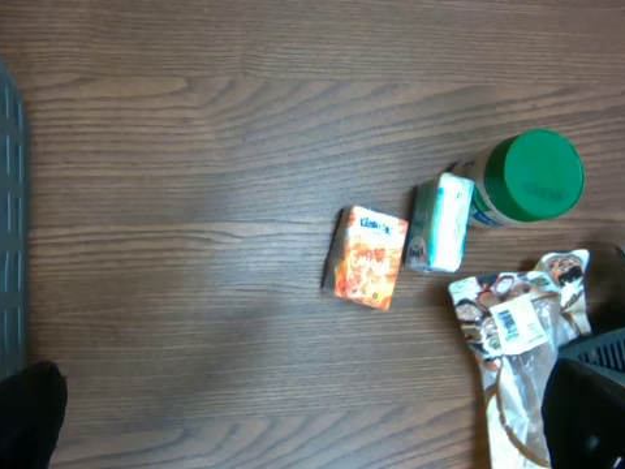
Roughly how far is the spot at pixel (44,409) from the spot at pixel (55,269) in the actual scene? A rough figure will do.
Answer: Best guess: 27 centimetres.
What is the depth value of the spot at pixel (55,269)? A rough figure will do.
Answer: The camera is 32 centimetres from the spot at pixel (55,269).
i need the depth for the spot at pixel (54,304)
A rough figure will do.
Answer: It's 31 centimetres away.
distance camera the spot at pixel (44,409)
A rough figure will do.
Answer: 8 centimetres, roughly.
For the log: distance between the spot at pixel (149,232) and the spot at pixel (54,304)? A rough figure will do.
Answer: I get 9 centimetres.
